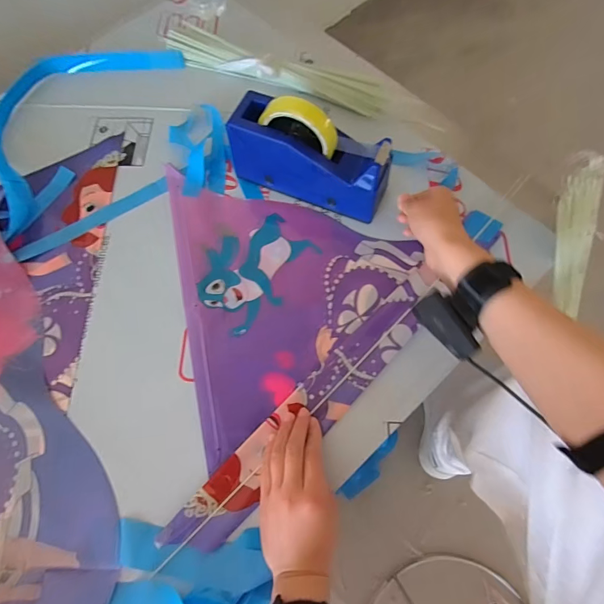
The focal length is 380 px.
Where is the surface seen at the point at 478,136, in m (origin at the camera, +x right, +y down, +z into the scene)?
(0.496, -0.464, 1.054)

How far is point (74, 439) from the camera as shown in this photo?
1.396 ft

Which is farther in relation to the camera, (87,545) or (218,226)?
(218,226)

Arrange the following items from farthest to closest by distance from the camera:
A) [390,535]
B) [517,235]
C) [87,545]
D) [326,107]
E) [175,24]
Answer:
[390,535]
[175,24]
[326,107]
[517,235]
[87,545]

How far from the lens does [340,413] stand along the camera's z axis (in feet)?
1.378

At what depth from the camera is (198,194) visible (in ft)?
1.750

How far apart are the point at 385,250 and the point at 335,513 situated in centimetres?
31.1

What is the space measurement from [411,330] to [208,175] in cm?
35.6

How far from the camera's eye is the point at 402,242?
494mm

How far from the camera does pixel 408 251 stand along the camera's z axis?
490 millimetres

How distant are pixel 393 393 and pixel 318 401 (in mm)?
84

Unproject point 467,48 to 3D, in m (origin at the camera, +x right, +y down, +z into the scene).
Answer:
(0.628, -0.962, 1.427)

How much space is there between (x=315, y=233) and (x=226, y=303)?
0.497ft

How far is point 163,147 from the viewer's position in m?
0.565

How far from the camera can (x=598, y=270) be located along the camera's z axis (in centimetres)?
96.2

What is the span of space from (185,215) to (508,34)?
1.602m

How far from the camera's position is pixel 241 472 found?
405 millimetres

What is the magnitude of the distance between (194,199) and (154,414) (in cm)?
29.3

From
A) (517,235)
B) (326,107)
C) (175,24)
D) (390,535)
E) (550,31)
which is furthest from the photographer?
(550,31)

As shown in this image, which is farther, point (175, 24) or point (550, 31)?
point (550, 31)

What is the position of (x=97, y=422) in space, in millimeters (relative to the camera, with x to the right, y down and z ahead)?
(-237, 140, 436)

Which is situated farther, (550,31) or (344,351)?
(550,31)

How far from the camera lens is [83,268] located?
505mm
